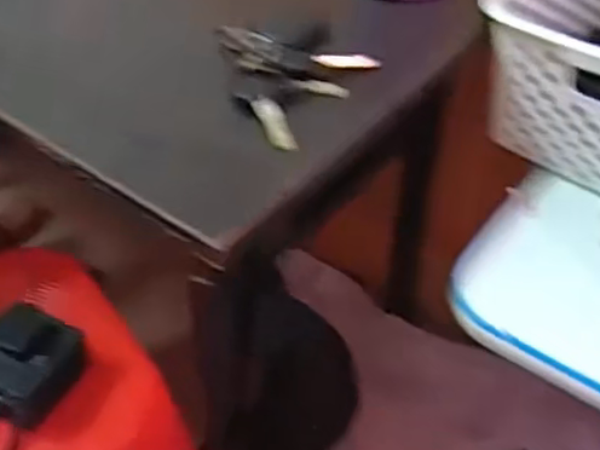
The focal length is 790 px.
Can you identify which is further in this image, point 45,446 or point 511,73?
point 45,446

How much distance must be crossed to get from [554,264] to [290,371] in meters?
0.381

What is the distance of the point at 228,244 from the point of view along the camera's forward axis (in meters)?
0.373

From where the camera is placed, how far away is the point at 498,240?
552 mm

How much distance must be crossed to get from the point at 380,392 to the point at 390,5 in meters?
0.500

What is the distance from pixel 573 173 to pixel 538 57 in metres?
0.084

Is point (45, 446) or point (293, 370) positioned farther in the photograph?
point (293, 370)

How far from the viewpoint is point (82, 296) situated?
0.703 meters

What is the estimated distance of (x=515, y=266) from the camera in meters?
0.539

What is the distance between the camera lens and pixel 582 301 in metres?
0.506

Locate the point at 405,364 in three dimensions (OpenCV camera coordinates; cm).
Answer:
(11.7, 15.5, 91.6)

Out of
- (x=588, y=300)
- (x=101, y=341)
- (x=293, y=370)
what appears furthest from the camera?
(x=293, y=370)

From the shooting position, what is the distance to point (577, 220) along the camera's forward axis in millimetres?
515

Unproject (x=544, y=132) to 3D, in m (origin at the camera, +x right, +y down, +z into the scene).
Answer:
(0.163, -0.063, 0.544)

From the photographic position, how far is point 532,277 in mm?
531

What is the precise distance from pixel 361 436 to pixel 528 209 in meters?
0.460

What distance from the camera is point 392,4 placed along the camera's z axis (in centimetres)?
54.6

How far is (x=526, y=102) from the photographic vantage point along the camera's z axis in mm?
540

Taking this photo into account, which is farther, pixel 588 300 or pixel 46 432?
pixel 46 432

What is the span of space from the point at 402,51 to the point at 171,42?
28.6 centimetres

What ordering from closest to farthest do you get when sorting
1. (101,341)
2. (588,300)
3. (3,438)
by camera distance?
(588,300) < (3,438) < (101,341)

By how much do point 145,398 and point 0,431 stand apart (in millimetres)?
115

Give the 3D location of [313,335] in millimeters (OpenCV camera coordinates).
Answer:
(13, 112, 820)
